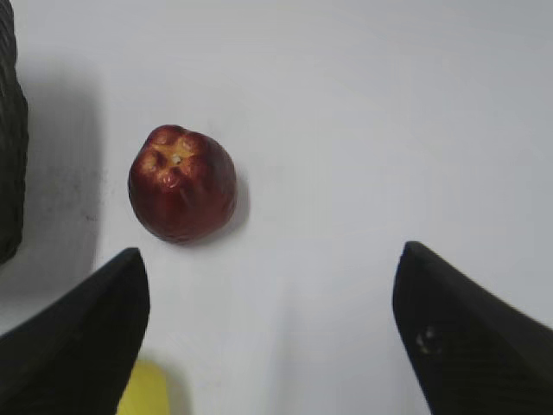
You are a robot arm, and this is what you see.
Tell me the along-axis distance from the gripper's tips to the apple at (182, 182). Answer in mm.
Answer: ~104 millimeters
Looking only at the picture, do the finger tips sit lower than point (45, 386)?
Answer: No
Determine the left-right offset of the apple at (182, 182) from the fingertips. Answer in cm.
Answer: Left 4.6 centimeters
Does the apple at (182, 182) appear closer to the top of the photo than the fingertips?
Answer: Yes
